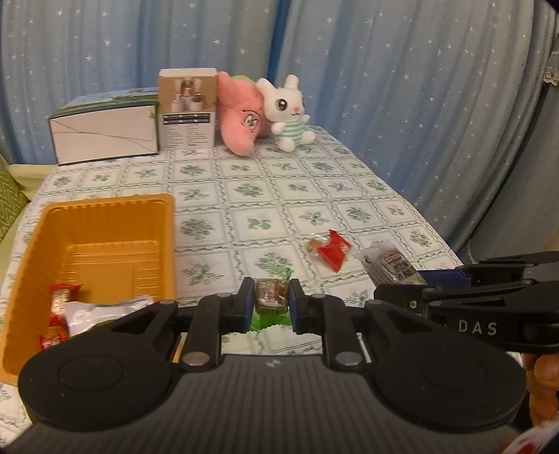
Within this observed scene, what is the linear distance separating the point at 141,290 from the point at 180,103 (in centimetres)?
41.7

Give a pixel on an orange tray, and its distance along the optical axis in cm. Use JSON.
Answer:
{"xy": [104, 223], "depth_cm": 32.7}

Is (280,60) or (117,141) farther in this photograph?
(280,60)

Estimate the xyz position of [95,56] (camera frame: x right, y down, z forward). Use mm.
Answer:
(-616, -572, 612)

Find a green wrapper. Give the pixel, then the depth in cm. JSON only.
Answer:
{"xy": [271, 299], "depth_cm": 12.9}

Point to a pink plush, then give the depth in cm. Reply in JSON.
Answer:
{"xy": [242, 115], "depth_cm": 59.1}

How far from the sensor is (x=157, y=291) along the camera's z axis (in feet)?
0.99

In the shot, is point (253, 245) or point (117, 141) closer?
point (253, 245)

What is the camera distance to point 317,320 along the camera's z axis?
0.09 meters

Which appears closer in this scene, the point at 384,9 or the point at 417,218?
the point at 417,218

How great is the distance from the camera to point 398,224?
1.603ft

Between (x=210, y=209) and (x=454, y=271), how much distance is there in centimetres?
37.3

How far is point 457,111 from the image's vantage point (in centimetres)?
84.6

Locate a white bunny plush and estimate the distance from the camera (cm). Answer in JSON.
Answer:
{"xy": [288, 111], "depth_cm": 58.5}

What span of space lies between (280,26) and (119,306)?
800 millimetres

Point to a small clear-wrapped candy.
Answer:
(313, 243)

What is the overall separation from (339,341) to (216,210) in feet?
1.28

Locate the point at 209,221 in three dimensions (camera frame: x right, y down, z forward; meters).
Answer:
(-0.103, 0.001, 0.416)

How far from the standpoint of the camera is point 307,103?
79.4 cm

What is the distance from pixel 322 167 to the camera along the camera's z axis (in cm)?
61.3

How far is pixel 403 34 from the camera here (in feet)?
2.13

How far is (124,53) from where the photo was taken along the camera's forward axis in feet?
2.10
